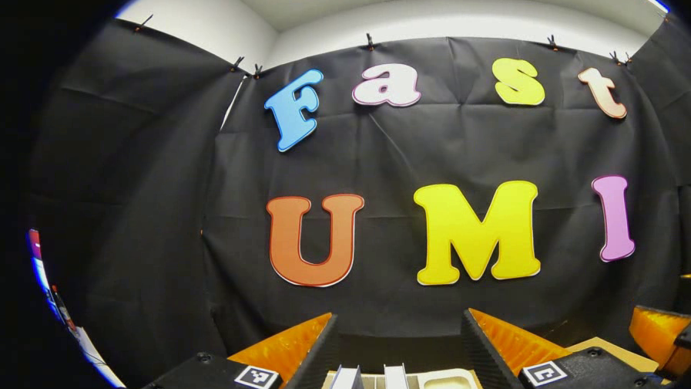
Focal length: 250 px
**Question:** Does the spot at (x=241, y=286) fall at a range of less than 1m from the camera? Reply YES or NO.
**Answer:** YES

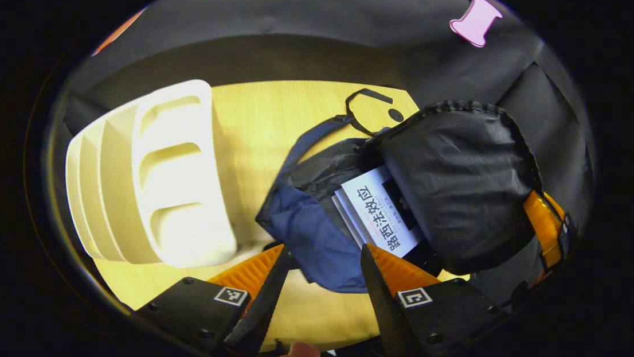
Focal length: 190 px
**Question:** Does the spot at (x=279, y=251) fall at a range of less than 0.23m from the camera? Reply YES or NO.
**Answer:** YES

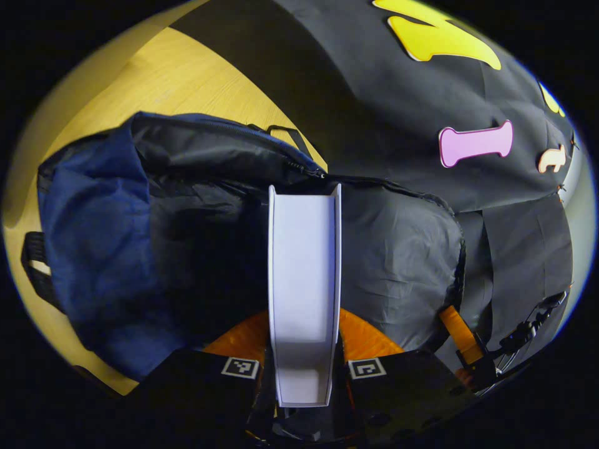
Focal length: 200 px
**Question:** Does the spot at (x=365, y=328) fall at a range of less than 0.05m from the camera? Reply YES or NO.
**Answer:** NO

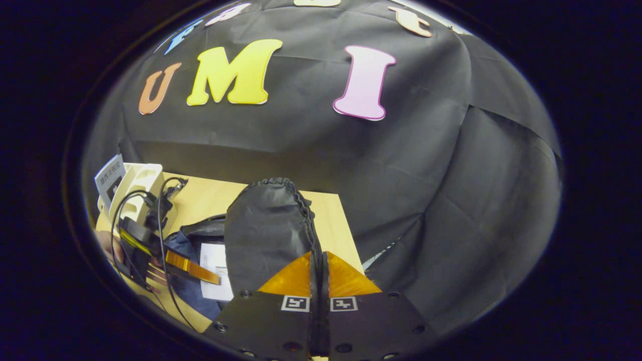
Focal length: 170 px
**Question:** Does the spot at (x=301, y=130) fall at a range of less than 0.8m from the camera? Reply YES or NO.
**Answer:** YES

